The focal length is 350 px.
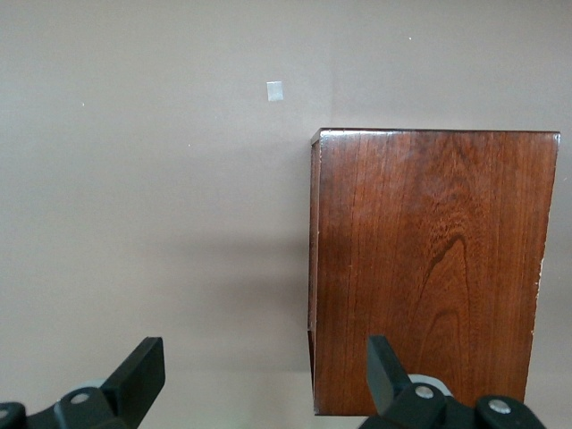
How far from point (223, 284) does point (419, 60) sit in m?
0.50

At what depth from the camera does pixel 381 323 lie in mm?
402

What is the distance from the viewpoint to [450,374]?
413 millimetres

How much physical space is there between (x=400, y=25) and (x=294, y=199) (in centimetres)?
32.6

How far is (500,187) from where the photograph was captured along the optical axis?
1.233ft

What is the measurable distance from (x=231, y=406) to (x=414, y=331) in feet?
1.40

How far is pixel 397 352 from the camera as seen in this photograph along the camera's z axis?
0.41m

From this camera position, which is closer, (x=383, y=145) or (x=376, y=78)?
(x=383, y=145)

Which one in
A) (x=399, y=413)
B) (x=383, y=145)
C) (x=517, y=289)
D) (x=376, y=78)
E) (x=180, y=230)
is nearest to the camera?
(x=399, y=413)

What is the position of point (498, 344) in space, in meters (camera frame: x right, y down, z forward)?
(0.248, 0.149, 0.406)

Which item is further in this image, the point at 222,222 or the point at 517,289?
the point at 222,222

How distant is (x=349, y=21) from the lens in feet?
1.79

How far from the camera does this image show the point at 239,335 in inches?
24.92

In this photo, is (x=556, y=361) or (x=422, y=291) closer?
(x=422, y=291)

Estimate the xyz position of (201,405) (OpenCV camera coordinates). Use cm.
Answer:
(-16.6, 35.7, 65.6)

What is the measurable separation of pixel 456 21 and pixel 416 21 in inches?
2.45

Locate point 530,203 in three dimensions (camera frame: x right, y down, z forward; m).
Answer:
(0.267, -0.017, 0.379)

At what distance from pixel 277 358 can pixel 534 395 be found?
0.49 metres

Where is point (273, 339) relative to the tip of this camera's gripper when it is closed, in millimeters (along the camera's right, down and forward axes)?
(-17, 159, 469)

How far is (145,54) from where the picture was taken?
0.56 meters

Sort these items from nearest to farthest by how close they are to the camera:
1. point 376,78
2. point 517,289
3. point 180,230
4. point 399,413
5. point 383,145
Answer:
point 399,413
point 383,145
point 517,289
point 376,78
point 180,230

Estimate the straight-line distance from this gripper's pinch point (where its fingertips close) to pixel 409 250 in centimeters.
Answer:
26.8

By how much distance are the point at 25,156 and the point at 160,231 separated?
0.853 ft

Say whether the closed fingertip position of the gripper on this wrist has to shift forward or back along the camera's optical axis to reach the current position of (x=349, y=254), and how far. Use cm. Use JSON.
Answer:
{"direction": "forward", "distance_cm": 22.4}

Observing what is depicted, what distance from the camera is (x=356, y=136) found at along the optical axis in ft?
1.21

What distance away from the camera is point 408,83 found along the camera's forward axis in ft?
1.84

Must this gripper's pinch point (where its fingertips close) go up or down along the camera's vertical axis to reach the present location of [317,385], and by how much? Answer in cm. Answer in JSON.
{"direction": "down", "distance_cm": 14.1}
